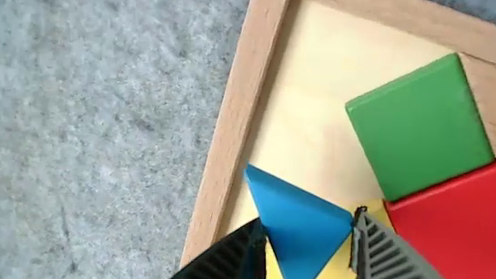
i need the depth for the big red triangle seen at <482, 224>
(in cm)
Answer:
Roughly 13.5 cm
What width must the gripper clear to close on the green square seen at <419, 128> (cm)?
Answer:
Roughly 3.5 cm
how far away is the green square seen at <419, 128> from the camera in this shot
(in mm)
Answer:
Roughly 126 mm
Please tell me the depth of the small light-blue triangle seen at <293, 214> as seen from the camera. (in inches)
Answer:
Roughly 4.7 in
